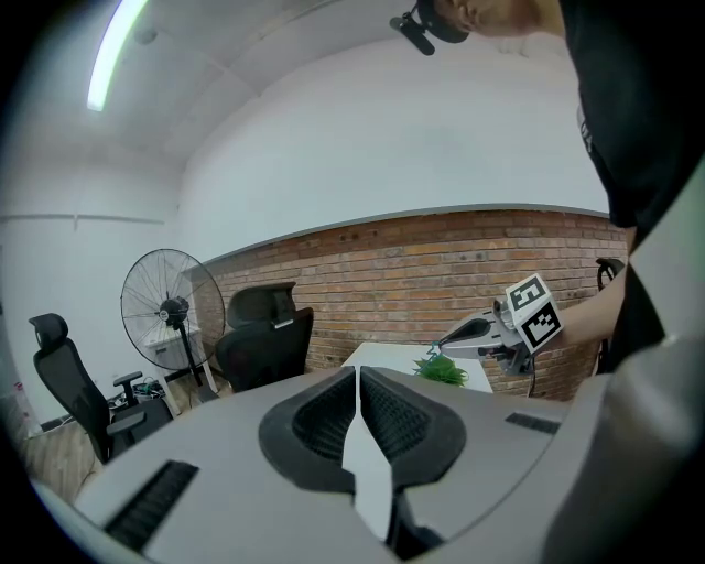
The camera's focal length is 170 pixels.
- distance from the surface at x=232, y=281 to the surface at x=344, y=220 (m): 1.267
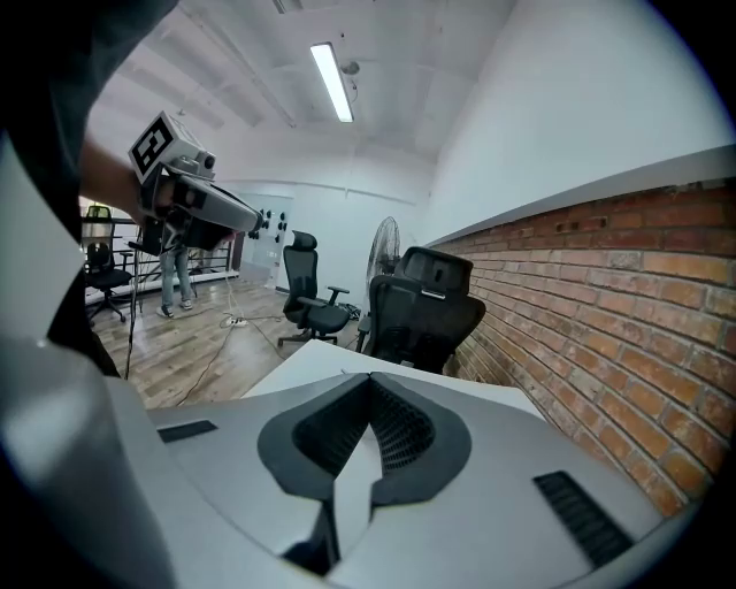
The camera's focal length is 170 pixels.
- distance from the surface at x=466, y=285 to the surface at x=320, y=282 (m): 2.726
